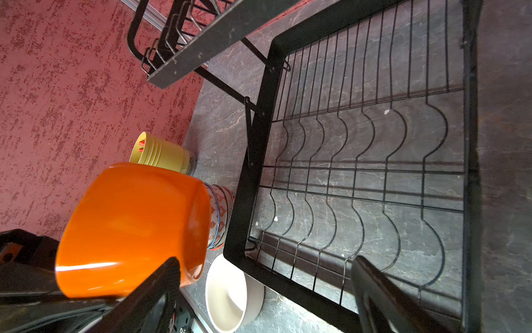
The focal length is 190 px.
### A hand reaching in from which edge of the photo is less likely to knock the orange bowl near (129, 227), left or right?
Right

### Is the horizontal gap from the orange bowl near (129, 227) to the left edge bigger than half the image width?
No

